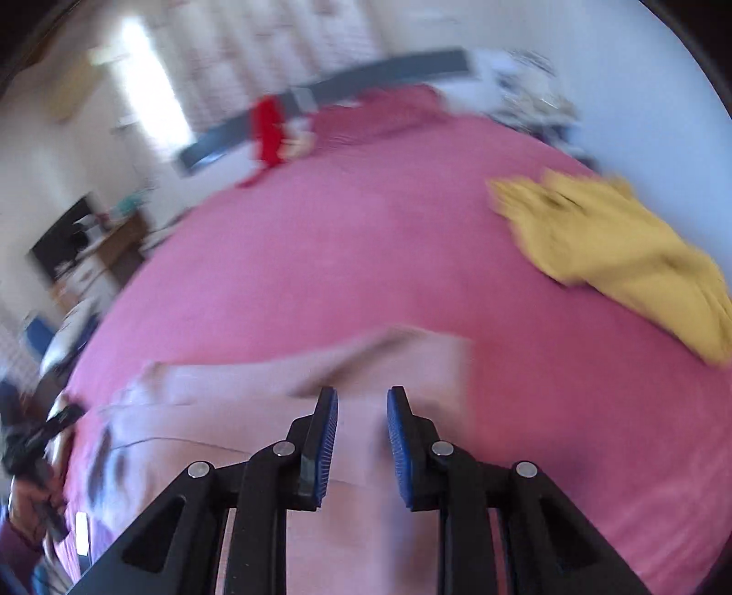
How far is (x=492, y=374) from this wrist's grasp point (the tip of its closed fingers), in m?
0.157

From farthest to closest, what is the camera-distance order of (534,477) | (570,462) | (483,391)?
(483,391) → (570,462) → (534,477)

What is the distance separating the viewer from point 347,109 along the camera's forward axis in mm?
1154

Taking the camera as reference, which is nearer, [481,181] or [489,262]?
[489,262]

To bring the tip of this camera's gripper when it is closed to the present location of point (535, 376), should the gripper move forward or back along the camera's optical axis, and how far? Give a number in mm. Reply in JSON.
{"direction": "forward", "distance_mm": 86}

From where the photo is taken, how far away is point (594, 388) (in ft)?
0.598

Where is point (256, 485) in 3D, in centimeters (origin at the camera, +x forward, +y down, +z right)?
(6.4, 4.3, -2.7)

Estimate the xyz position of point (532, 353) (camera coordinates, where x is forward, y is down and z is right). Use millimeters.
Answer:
(232, 28, 163)

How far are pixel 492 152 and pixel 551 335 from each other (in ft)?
2.160

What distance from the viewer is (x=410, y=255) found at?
1.330ft

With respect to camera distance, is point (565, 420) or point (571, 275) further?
point (571, 275)

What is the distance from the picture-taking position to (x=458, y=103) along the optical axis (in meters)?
1.179

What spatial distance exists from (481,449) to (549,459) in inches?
2.27

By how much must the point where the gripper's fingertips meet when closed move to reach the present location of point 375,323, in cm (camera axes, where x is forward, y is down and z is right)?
(19.9, -3.6, 1.8)

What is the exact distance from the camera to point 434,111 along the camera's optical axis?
1.046 metres

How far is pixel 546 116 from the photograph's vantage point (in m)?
1.008

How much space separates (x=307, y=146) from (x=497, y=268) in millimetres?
1278

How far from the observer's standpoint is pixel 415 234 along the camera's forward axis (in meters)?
0.442

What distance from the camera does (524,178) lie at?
0.479 metres

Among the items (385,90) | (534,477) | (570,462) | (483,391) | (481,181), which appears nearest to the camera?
(534,477)

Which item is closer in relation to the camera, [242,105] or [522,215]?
[522,215]

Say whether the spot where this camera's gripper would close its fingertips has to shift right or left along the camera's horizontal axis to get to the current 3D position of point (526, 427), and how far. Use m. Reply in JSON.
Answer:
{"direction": "right", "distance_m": 0.132}

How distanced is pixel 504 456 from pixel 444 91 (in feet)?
5.672

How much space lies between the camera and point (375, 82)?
3.739ft

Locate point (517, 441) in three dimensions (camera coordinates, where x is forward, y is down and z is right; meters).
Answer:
(0.184, 0.092, 0.123)

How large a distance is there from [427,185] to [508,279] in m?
0.354

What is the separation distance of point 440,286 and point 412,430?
27.5 cm
